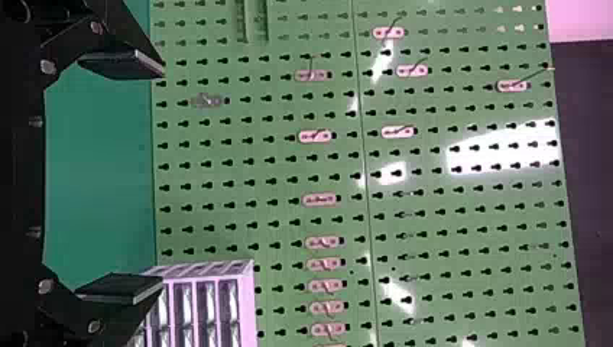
How far is the surface at (422, 307) from me, looking through this camera? Reply in plain English.
=> 28.6 in from the camera.
How far does the surface at (130, 177) sit from the surface at (375, 55)? Reply in plain English.
=> The distance is about 24.2 in.
Depth of the surface at (99, 181) from the viewer? Reply in plain English.
=> The depth is 20.4 in.
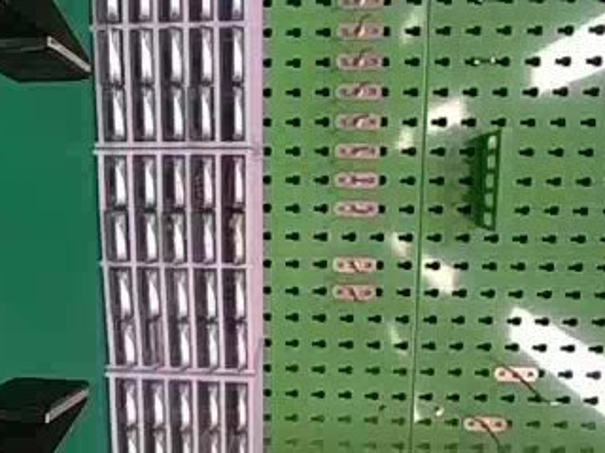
How far is the surface at (27, 342) from me, looking through this camera? Reply in plain English.
=> 17.3 in from the camera.
How far does the surface at (587, 46) sit from the surface at (263, 97)? Reply in plain English.
=> The distance is about 21.3 in.
Depth of the surface at (587, 46) from the viewer? Reply in plain English.
=> The depth is 26.9 in.
